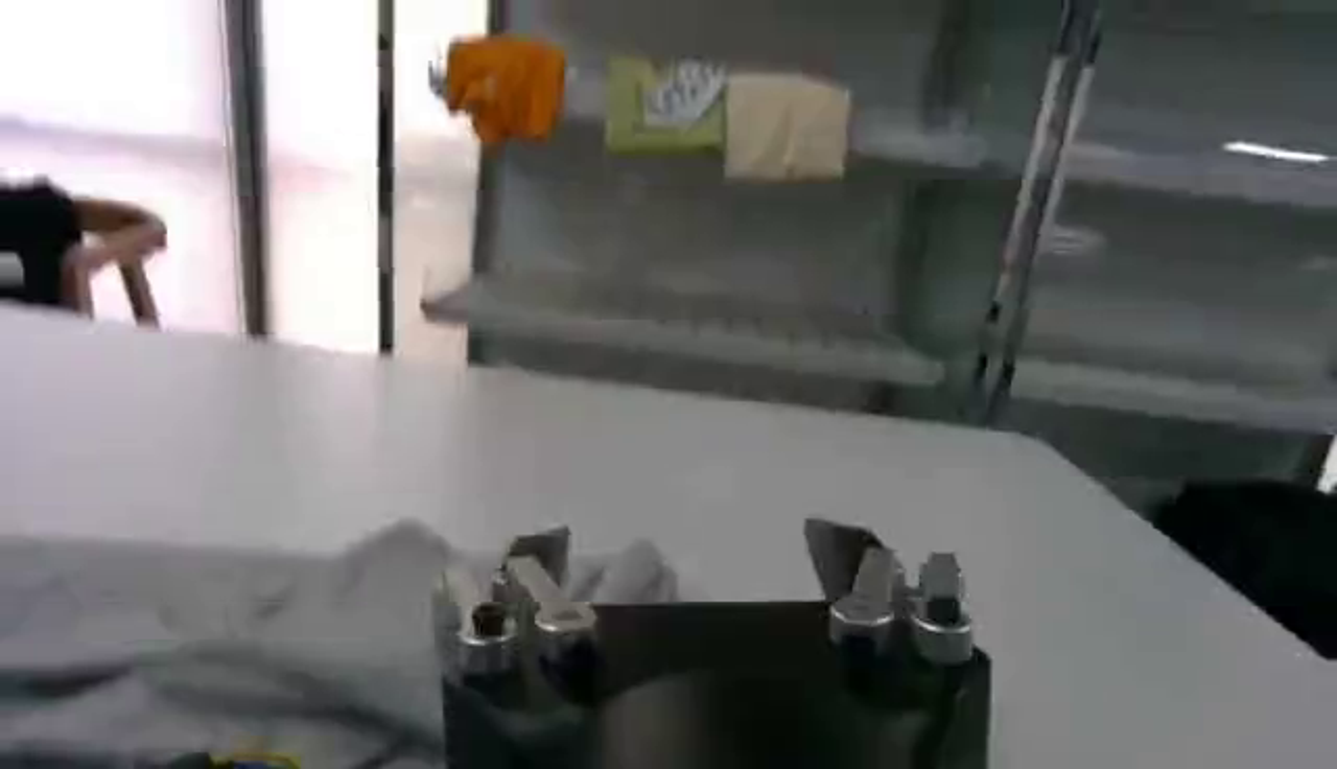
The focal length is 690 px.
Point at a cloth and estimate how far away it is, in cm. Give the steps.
Location: (786, 113)
Edge pixels: (728, 126), (847, 126)
Span in pixels = 847 − 728 = 119 px
Real span ≈ 18.7 cm
Distance = focal length × real span / span in pixels = 690 × 18.7 / 119 = 108.4 cm
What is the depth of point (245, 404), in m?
0.514
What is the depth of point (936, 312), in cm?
132.5
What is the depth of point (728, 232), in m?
1.497
